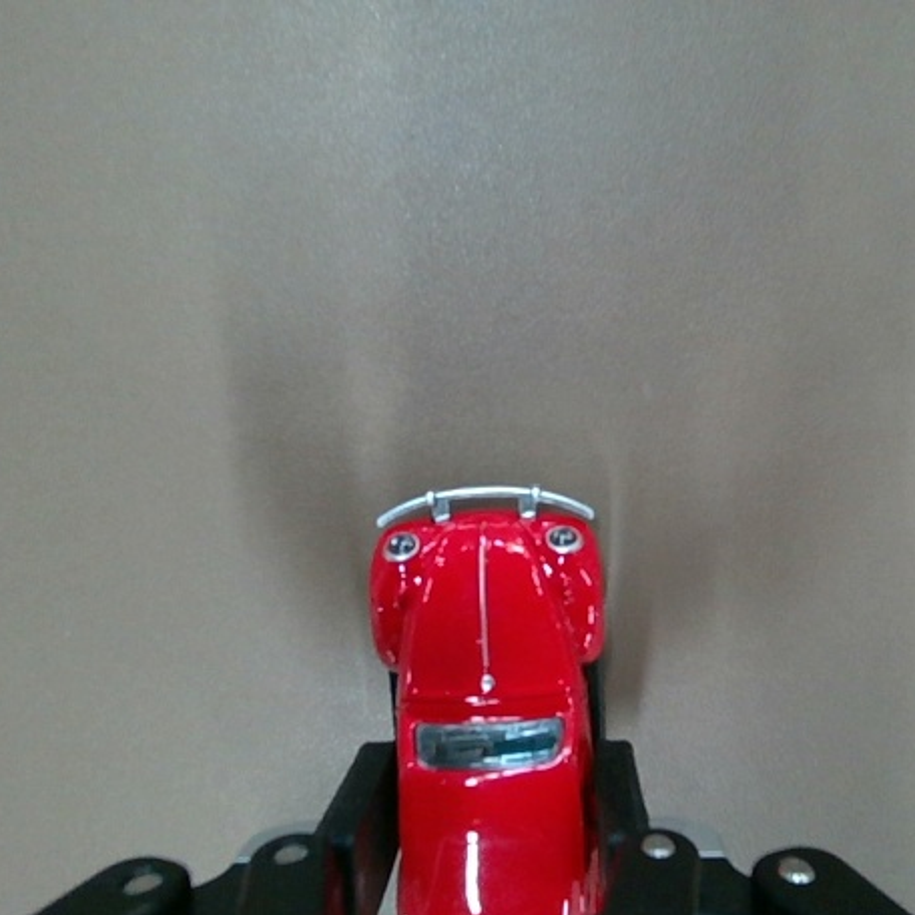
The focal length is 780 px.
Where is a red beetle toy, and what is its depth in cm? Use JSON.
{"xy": [484, 592], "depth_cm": 13.6}
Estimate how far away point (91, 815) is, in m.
0.168
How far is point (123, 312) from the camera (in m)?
0.151
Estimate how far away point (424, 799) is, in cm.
13.1
